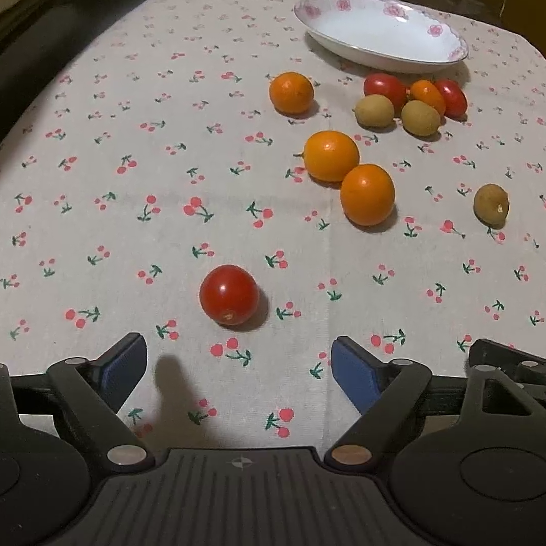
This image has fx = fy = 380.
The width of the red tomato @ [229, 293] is 2.9cm.
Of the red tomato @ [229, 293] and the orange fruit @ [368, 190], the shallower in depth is the red tomato.
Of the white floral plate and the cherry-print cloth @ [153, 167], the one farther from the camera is the white floral plate.
